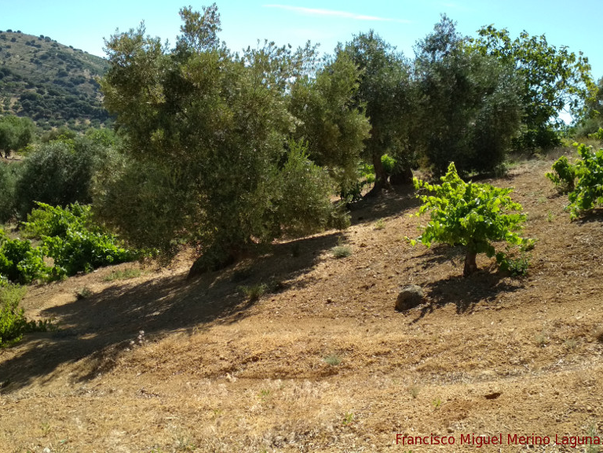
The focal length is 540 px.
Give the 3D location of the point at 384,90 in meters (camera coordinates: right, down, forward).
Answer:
(2.49, -4.08, 16.20)

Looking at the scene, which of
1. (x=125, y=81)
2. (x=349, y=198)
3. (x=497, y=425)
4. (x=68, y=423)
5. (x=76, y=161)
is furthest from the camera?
(x=76, y=161)

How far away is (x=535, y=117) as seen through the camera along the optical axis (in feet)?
82.9

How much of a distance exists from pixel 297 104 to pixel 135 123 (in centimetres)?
429

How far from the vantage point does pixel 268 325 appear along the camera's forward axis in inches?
310

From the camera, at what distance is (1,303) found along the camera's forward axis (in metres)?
11.4

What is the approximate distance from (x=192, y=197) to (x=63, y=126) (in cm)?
7767

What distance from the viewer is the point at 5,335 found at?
901 cm

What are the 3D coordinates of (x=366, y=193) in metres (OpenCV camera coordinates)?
(2.33, -1.17, 19.37)

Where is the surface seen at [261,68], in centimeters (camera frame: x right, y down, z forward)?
(-87, -339, 1161)

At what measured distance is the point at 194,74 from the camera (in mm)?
10304

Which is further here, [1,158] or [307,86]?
[1,158]

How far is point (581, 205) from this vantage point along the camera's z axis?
8.27m

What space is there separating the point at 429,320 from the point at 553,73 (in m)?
23.3

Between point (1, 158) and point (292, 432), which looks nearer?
point (292, 432)

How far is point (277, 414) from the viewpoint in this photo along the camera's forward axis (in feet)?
16.2

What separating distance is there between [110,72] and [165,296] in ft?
15.2

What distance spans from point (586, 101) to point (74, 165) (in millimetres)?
26463

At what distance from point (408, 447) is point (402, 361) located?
2.07 m

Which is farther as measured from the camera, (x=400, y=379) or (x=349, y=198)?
(x=349, y=198)

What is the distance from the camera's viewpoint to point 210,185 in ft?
33.6

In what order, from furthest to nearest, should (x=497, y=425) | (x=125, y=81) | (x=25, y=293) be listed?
(x=25, y=293) → (x=125, y=81) → (x=497, y=425)

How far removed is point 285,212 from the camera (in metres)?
10.9
